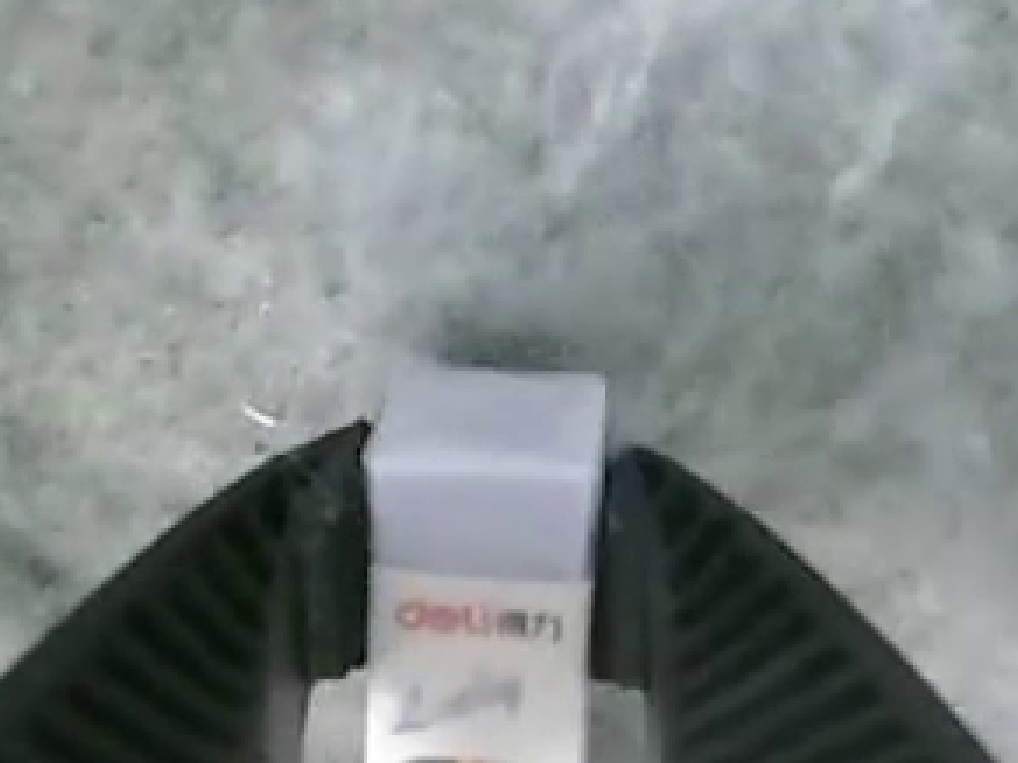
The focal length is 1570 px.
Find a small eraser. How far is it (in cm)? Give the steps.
Pixel: (470, 743)
Edges: (364, 716), (584, 725)
Apparent size = √((584 - 364)² + (725 - 716)²) = 220 px
Actual size ≈ 1.7 cm
Distance from the camera = focal length · actual size / apparent size = 1570 · 1.7 / 220 = 12.1 cm
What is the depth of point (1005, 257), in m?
0.13
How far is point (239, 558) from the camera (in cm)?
11.4
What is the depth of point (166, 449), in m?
0.14
